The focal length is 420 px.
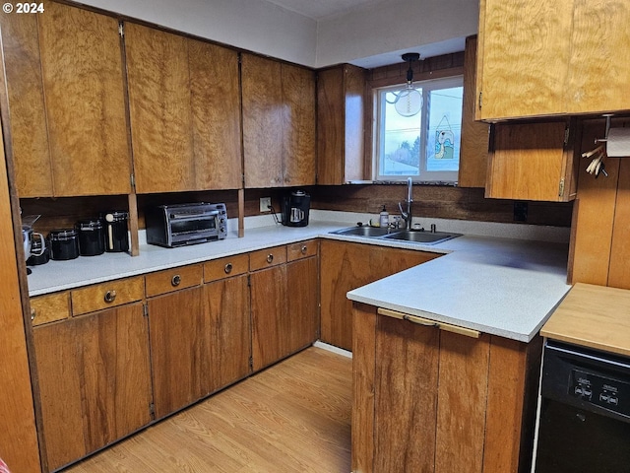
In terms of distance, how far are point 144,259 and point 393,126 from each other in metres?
2.22

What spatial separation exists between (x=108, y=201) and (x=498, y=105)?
2.17 m

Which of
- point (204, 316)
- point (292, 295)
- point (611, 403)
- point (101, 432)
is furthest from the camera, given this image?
point (292, 295)

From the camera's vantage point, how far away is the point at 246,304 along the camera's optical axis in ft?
8.59

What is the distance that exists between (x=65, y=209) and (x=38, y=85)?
2.29 feet

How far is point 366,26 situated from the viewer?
119 inches

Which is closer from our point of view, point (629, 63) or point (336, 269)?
point (629, 63)

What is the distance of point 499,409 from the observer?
134 cm

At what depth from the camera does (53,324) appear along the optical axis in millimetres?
1776

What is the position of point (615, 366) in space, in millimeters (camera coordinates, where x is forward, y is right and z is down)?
(1182, 853, 367)

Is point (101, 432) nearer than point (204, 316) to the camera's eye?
Yes

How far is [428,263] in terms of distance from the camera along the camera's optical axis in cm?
210

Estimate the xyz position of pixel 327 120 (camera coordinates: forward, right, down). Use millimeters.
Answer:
(3355, 99, -932)

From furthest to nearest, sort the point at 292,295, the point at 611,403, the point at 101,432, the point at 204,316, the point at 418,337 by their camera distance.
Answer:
the point at 292,295 → the point at 204,316 → the point at 101,432 → the point at 418,337 → the point at 611,403

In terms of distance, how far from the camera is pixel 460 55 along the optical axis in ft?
9.64

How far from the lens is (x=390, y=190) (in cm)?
336

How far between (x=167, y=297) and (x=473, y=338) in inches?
60.4

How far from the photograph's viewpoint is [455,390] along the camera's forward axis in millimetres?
1434

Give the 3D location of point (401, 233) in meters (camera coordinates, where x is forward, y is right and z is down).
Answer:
(3.16, 0.65, -0.03)

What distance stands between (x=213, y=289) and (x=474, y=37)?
7.07 ft

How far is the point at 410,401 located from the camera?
61.1 inches

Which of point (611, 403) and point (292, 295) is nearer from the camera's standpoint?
point (611, 403)

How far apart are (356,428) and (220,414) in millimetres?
981
